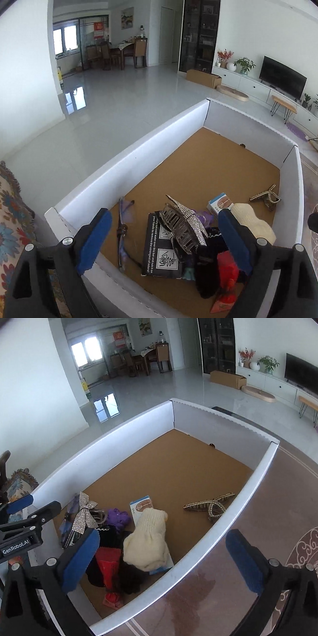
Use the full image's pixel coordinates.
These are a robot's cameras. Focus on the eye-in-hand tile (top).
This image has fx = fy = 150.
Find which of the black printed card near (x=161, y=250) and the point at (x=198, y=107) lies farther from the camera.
I think the point at (x=198, y=107).

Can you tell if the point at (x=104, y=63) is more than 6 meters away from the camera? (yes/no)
no

